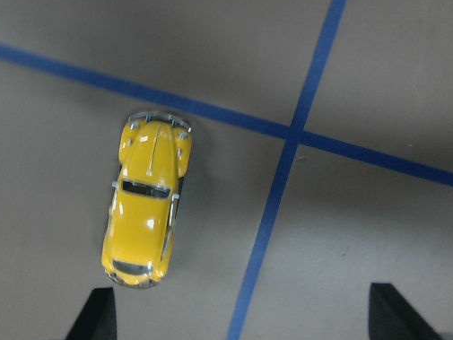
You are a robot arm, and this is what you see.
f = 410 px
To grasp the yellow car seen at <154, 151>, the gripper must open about 4cm.
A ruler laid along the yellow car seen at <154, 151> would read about 12cm.
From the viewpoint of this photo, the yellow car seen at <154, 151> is 27cm away.
